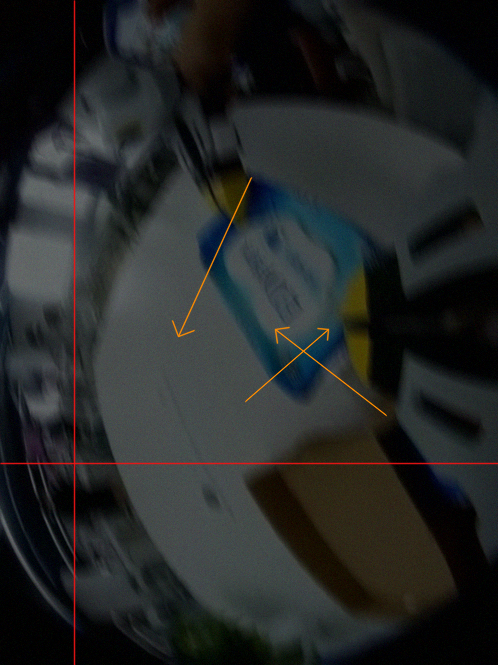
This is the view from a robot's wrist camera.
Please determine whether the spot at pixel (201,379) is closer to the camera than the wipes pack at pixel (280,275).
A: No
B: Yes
A
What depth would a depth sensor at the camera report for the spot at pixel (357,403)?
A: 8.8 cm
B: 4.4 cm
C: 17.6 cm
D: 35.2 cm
C
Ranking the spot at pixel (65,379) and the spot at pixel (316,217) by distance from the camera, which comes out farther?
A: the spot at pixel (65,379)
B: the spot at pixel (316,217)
A
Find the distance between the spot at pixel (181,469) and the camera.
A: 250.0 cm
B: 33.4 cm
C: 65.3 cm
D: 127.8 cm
B
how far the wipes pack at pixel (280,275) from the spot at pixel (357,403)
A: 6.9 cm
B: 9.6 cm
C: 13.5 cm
C
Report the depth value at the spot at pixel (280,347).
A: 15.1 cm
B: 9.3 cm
A
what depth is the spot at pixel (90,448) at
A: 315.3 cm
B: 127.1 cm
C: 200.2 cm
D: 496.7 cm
C
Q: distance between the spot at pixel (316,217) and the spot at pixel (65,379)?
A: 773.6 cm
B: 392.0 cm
B
